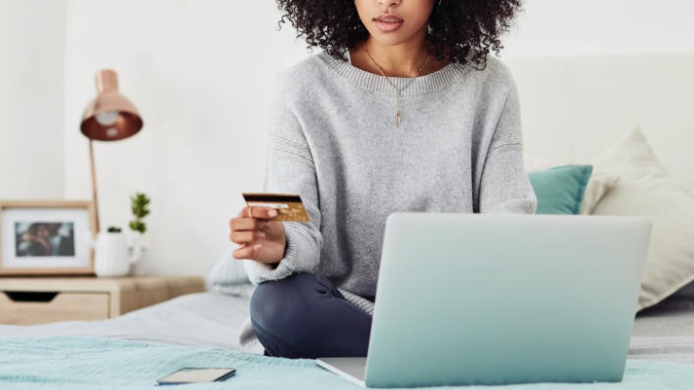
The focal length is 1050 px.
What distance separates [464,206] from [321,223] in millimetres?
238

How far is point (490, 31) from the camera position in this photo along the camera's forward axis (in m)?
1.85

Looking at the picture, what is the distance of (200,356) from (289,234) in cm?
21

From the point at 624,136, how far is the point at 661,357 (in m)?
1.17

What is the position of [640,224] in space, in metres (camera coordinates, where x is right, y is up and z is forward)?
(0.32, -0.03, 1.12)

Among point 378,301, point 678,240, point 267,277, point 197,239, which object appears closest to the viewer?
point 378,301

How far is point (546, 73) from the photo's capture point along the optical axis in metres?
2.88

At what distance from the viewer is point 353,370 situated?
129cm

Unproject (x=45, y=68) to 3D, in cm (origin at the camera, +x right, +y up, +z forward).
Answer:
(-100, 42, 352)

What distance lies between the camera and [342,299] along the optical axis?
5.01 ft

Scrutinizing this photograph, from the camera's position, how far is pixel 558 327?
3.69 ft

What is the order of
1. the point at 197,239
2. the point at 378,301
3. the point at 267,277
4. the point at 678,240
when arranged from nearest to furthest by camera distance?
the point at 378,301
the point at 267,277
the point at 678,240
the point at 197,239

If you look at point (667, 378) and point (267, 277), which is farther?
point (267, 277)

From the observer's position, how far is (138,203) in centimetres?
330

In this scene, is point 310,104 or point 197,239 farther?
point 197,239

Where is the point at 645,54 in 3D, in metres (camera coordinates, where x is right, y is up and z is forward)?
(0.81, 0.38, 2.78)

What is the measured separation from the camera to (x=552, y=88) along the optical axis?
2.87 meters

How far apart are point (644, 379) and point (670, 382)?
3 cm

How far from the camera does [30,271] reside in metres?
3.17

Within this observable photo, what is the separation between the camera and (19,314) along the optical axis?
2990 millimetres

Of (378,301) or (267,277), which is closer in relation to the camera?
(378,301)

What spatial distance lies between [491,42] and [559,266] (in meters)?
0.85

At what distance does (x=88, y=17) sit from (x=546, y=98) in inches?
63.4
